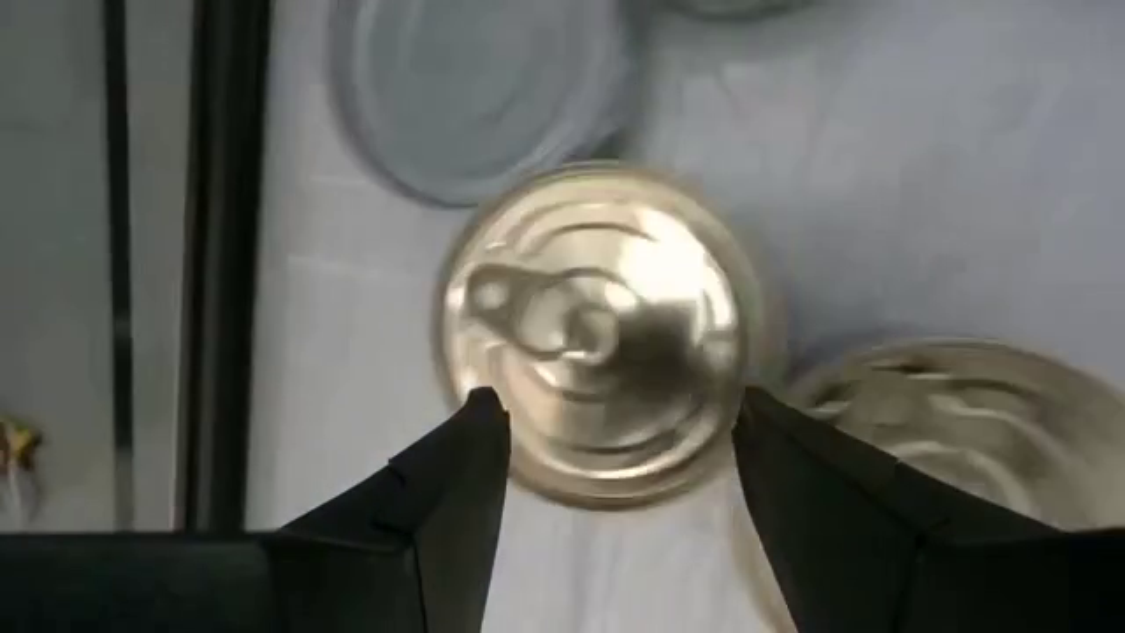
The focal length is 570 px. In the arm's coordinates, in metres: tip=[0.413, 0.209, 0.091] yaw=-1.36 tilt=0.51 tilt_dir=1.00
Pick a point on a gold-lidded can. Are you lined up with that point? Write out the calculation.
Gold-lidded can: pixel (598, 334)
Going straight down, the gripper lands at: (645, 407)
Offset right in the picture ≈ -0.010 m
Offset up in the picture ≈ 0.016 m
Picture right, in the arm's axes = (cos(yaw), sin(yaw)) = (cos(-1.36), sin(-1.36)) = (0.209, -0.978)
Picture up, in the arm's axes = (-sin(yaw), cos(yaw)) = (0.978, 0.209)
Move = offset right * picture right + offset up * picture up = -0.010 * (0.209, -0.978) + 0.016 * (0.978, 0.209) = (0.014, 0.013) m
Goal = tip + move = (0.413, 0.209) + (0.014, 0.013) = (0.427, 0.222) m
Length of the move = sqrt(0.014^2 + 0.013^2) = 0.019 m
Lined up (within 0.02 m)? 0.019 < 0.02, so yes
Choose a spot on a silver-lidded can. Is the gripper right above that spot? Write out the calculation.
Silver-lidded can: pixel (475, 88)
Going straight down, the gripper lands at: (645, 407)
Offset right in the picture ≈ -0.049 m
Offset up in the picture ≈ 0.083 m
Picture right, in the arm's axes = (cos(yaw), sin(yaw)) = (cos(-1.36), sin(-1.36)) = (0.209, -0.978)
Picture up, in the arm's axes = (-sin(yaw), cos(yaw)) = (0.978, 0.209)
Move = offset right * picture right + offset up * picture up = -0.049 * (0.209, -0.978) + 0.083 * (0.978, 0.209) = (0.071, 0.065) m
Goal = tip + move = (0.413, 0.209) + (0.071, 0.065) = (0.484, 0.274) m
Length of the move = sqrt(0.071^2 + 0.065^2) = 0.096 m
Lined up (within 0.02 m)? 0.096 >= 0.02, so no
